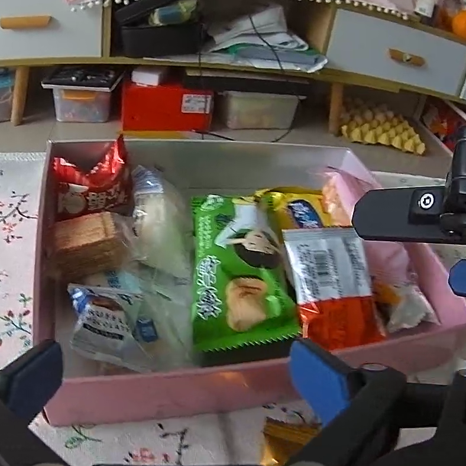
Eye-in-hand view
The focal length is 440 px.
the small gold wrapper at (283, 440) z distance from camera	20 cm.
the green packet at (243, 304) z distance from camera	22 cm.
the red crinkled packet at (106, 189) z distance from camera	29 cm.
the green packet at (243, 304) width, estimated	5 cm.
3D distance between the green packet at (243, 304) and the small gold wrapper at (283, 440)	7 cm.
